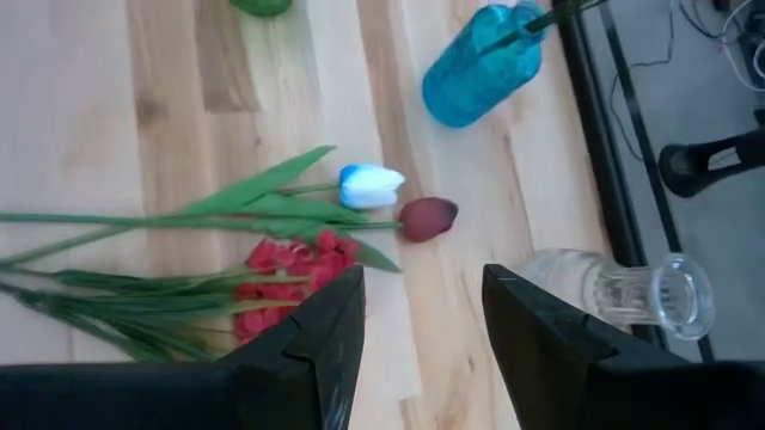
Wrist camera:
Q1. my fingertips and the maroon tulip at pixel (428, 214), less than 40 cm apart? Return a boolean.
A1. true

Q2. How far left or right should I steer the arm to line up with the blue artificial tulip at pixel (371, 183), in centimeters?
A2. left 2.3

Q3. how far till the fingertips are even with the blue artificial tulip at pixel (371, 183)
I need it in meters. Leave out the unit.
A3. 0.170

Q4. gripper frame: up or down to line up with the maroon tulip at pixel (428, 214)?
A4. down

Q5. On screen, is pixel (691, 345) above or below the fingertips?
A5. below

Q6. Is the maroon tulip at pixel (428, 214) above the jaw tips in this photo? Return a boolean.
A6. true

